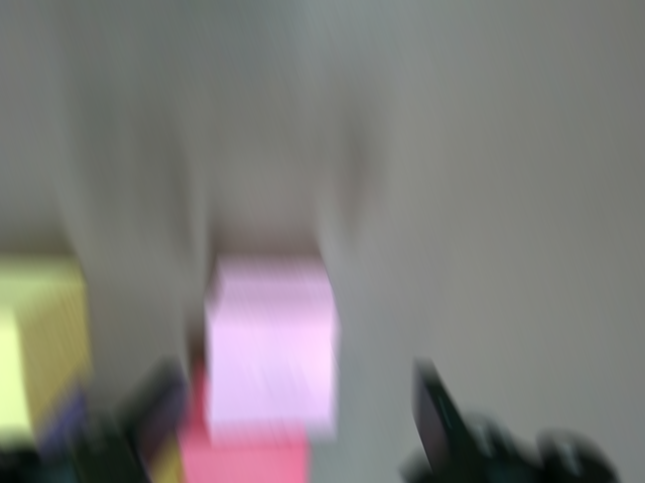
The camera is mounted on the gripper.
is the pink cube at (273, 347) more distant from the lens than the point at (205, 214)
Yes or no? No.
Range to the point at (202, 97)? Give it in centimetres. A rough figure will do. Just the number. 20
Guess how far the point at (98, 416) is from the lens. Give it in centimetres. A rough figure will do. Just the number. 24
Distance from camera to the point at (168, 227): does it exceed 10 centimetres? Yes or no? Yes.
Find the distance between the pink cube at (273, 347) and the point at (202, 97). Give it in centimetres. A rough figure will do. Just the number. 13
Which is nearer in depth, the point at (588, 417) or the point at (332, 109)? point at (332, 109)
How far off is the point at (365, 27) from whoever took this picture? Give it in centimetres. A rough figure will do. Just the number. 20
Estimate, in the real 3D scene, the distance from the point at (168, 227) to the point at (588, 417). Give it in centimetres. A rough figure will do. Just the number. 33
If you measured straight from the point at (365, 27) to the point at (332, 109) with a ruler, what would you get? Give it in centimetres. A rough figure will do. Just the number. 4
